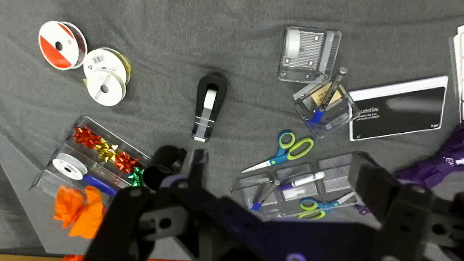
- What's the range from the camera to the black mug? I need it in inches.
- 25.6 inches
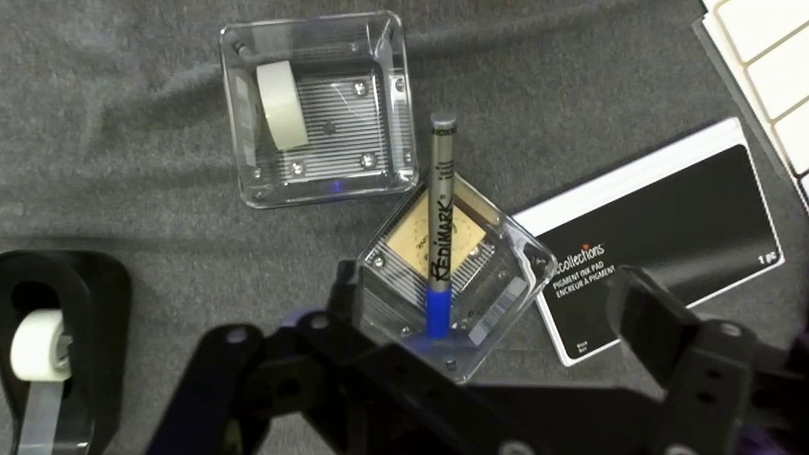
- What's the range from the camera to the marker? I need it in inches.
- 9.3 inches
